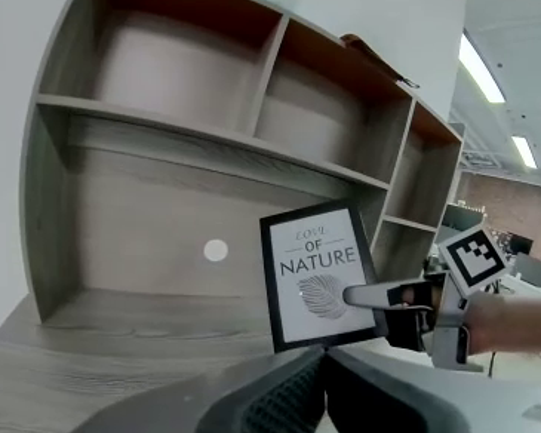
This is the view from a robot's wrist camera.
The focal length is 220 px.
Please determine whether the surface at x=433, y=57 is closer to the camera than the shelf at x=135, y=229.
no

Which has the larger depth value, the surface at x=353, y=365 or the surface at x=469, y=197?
the surface at x=469, y=197

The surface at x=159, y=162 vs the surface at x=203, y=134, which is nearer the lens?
the surface at x=203, y=134

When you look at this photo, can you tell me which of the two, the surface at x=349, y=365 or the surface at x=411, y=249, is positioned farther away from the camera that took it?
the surface at x=411, y=249

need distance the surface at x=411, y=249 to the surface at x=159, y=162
about 0.703 m

